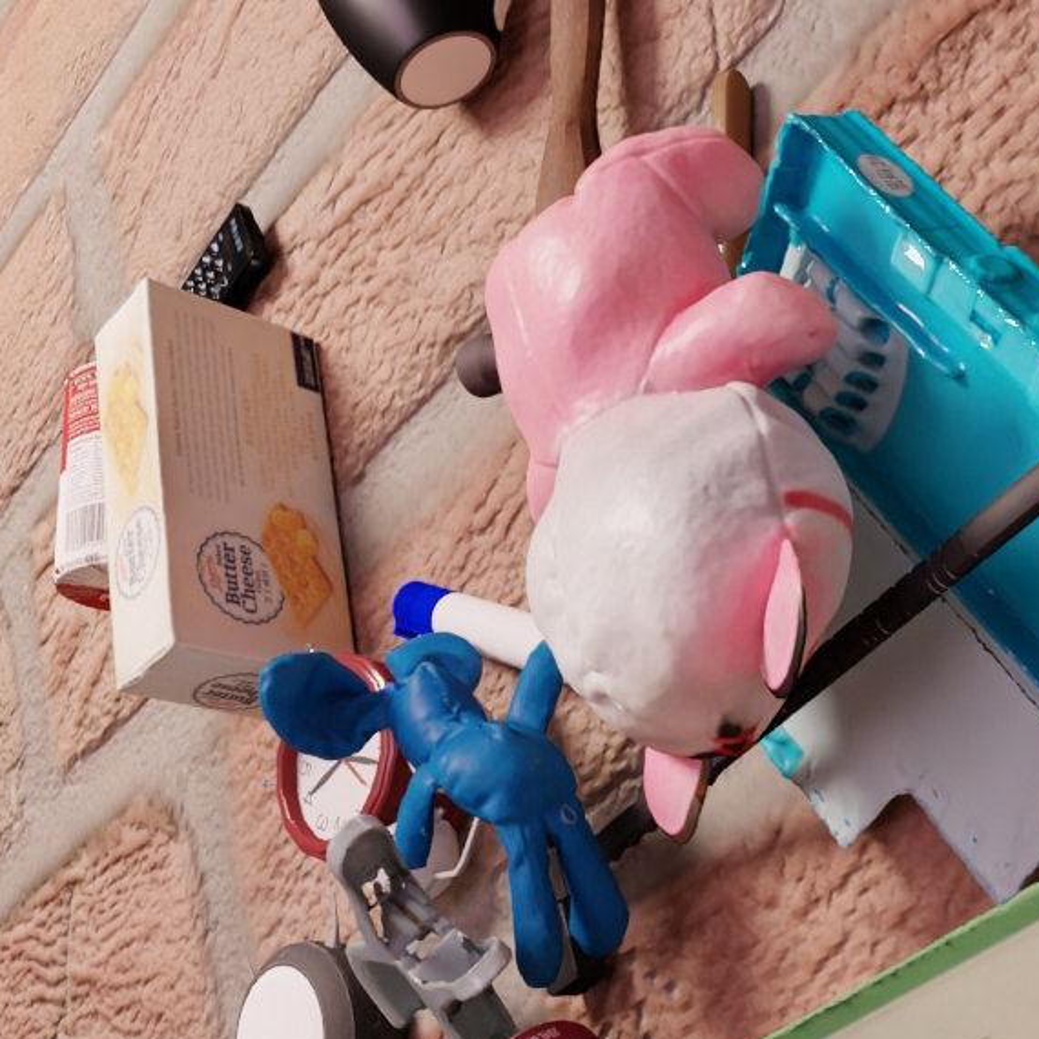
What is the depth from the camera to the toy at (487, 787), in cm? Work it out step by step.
Edge pixels: (305, 651), (607, 957)
Actual span parallel to the image plane ≈ 15.9 cm
Span in pixels = √((607 − 305)² + (957 − 651)²) = 430 px
Focal length ≈ 1670 px
Depth = focal length × actual span ÷ span in pixels = 1670 × 15.9 ÷ 430 = 61.8 cm
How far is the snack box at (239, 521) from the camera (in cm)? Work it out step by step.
Edge pixels: (197, 295), (239, 711)
Actual span parallel to the image plane ≈ 20.5 cm
Span in pixels = √((239 − 197)² + (711 − 295)²) = 418 px
Depth = focal length × actual span ÷ span in pixels = 1670 × 20.5 ÷ 418 = 81.9 cm
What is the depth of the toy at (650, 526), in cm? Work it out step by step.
Edge pixels: (596, 160), (686, 838)
Actual span parallel to the image plane ≈ 21.7 cm
Span in pixels = √((686 − 596)² + (838 − 160)²) = 684 px
Depth = focal length × actual span ÷ span in pixels = 1670 × 21.7 ÷ 684 = 53.0 cm
